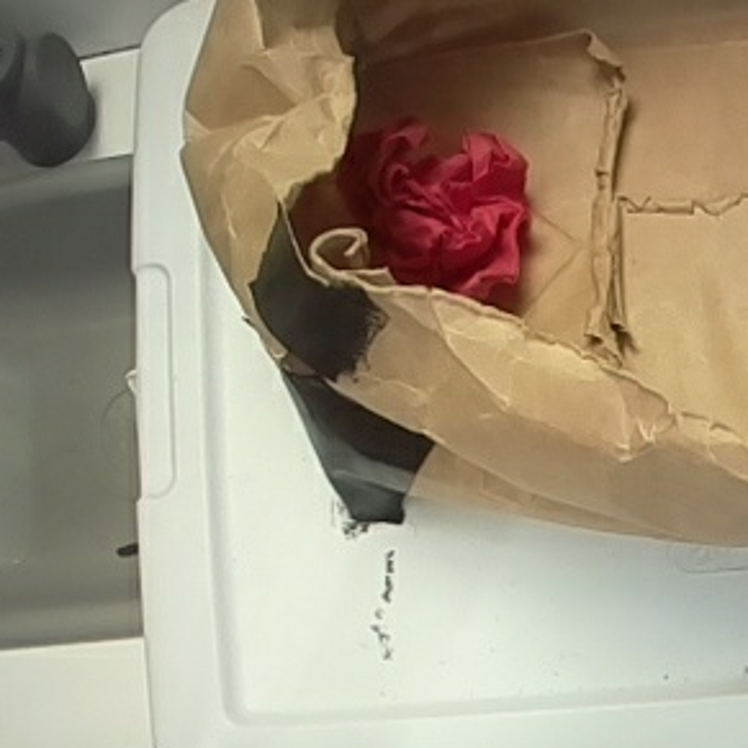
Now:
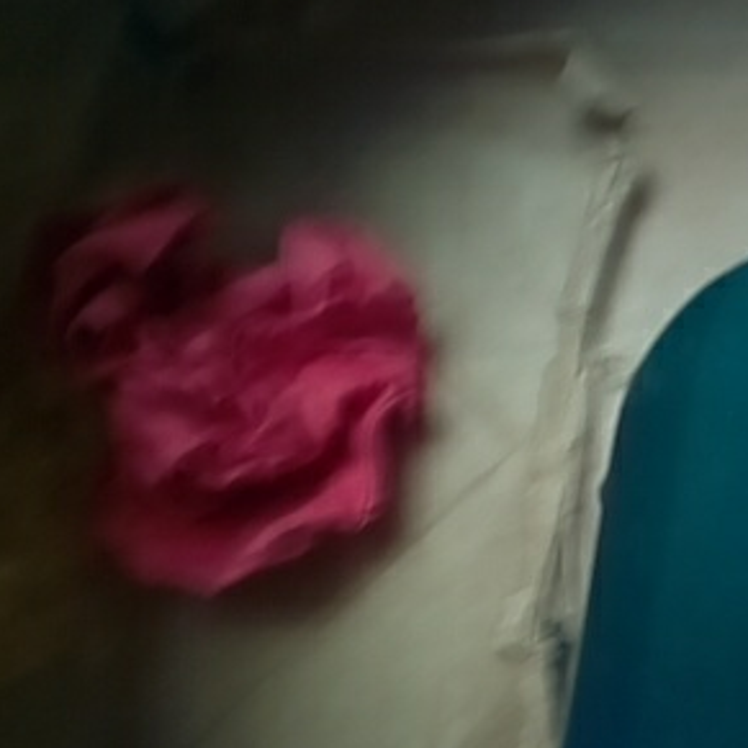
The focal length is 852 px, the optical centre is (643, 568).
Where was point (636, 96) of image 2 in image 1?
[622, 60]
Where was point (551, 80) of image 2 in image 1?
[581, 53]
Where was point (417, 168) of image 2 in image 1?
[509, 109]
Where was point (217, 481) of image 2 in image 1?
[453, 248]
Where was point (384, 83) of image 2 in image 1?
[484, 66]
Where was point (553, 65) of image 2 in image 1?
[582, 44]
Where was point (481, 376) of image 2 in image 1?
[559, 212]
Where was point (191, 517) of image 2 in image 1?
[434, 276]
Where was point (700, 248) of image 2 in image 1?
[666, 135]
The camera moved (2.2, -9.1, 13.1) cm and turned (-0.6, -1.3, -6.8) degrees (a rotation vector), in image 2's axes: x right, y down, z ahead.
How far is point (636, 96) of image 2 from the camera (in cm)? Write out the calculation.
In image 1: (622, 60)
Lens distortion: too large to triangulate
Depth by eye ≈ 15.6 cm
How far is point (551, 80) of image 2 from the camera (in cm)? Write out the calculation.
In image 1: (581, 53)
Lens distortion: too large to triangulate
Depth by eye ≈ 15.6 cm
